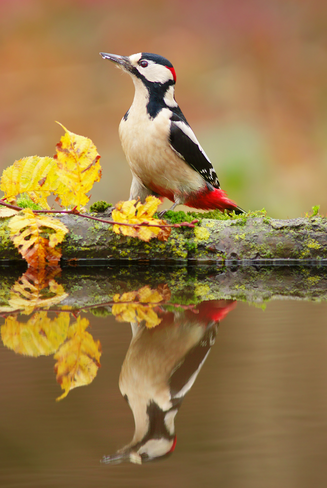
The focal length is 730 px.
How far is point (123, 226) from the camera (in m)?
0.557
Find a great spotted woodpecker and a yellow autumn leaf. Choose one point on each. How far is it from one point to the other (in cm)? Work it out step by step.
Great spotted woodpecker: at (164, 140), depth ≈ 62.3 cm
Yellow autumn leaf: at (76, 167), depth ≈ 56.7 cm
Gap in the image plane ≈ 7.4 cm
Depth gap = 62.3 - 56.7 = 5.6 cm
Straight-line distance = sqrt(gap in the image plane^2 + depth gap^2) = sqrt(7.4^2 + 5.6^2) = 9.3 cm
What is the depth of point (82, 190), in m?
0.573
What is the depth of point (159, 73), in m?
0.643
